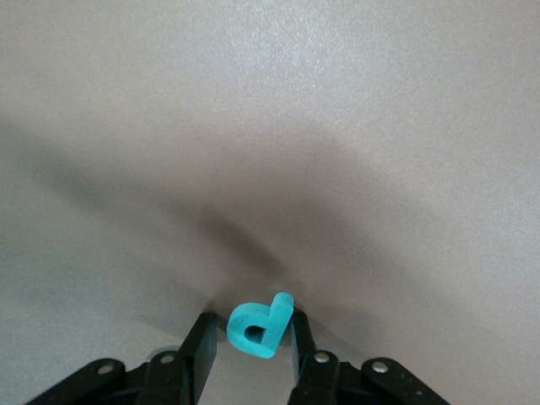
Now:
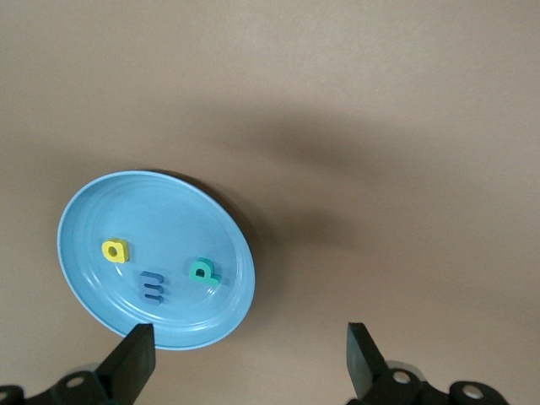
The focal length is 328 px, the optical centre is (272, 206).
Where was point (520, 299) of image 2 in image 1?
[355, 164]
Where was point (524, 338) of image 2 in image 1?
[339, 269]
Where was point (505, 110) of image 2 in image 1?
out of view
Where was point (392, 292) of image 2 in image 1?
[75, 46]
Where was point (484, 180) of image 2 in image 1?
out of view
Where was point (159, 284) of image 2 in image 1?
out of view
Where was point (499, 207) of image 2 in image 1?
out of view
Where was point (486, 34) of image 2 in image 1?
out of view
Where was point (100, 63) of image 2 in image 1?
out of view
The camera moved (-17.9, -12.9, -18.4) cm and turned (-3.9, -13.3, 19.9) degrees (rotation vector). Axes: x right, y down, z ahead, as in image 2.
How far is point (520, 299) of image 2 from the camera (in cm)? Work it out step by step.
Match in image 1: (355, 164)
Lens distortion: small
Without the rotation = (355, 164) rotated by (3.9, 13.3, -19.9) degrees = (417, 94)
Shift in y = 94 − 299 = -205 px
Pixels from centre = 94 − 206 = -112 px
Depth = (focal length × move down − pixels from centre × move ahead) / shift = (328 × (-12.9) − (-112) × (-18.4)) / (-205) = (-4231.2 − 2060.8) / (-205) = -6292 / (-205) = 30.7 cm
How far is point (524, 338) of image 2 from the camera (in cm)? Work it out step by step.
Match in image 1: (339, 269)
Lens distortion: small
Without the rotation = (339, 269) rotated by (3.9, 13.3, -19.9) degrees = (437, 209)
Shift in y = 209 − 338 = -129 px
Pixels from centre = 209 − 206 = 3 px
Depth = (focal length × move down − pixels from centre × move ahead) / shift = (328 × (-12.9) − 3 × (-18.4)) / (-129) = (-4231.2 − (-55.2)) / (-129) = -4176 / (-129) = 32.4 cm
